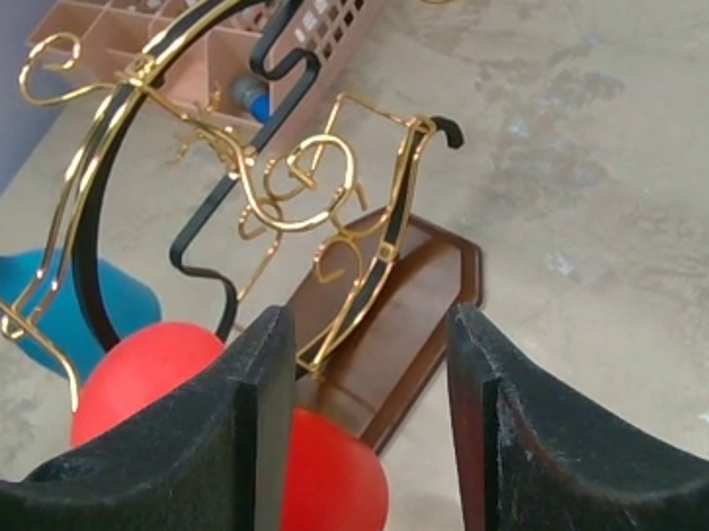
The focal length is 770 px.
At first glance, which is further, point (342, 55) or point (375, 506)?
point (342, 55)

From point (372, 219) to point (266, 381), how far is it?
0.524 metres

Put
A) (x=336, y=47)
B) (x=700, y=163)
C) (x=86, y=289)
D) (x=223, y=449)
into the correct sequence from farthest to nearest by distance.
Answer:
(x=336, y=47) > (x=700, y=163) > (x=86, y=289) > (x=223, y=449)

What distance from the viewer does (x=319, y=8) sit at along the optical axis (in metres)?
0.690

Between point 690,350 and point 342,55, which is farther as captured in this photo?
point 342,55

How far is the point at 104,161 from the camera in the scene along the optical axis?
350 mm

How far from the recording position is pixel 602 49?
0.628m

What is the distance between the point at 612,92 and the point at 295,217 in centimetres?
28.4

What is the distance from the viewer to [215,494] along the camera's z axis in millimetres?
75

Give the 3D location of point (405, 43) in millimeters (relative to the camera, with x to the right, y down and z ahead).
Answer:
(48, -210, 720)

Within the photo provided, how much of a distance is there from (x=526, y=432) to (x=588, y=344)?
45.8 cm

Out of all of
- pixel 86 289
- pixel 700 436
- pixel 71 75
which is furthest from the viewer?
pixel 71 75

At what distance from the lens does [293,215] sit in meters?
0.675

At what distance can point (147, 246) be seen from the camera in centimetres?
72.6

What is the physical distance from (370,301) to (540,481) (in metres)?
0.507

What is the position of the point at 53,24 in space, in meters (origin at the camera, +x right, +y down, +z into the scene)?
(-0.324, -0.260, 0.822)

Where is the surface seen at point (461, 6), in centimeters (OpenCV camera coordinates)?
(10.2, -24.6, 71.6)

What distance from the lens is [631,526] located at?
0.155ft

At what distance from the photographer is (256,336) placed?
0.124 metres

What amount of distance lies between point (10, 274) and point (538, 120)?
40.9 centimetres

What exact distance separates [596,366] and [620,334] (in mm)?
27

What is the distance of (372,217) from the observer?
0.629 m

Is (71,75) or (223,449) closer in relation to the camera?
(223,449)
